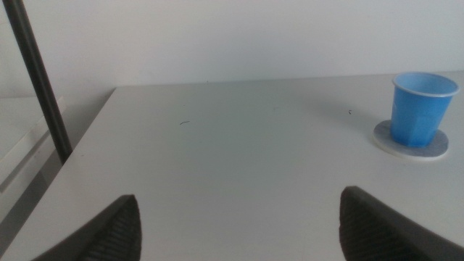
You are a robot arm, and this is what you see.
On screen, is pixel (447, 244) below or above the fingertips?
Below.
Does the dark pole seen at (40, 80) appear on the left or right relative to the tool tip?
Left.
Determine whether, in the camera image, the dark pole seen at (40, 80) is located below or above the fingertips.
Above.
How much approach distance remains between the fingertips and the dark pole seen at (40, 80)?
0.307 m.
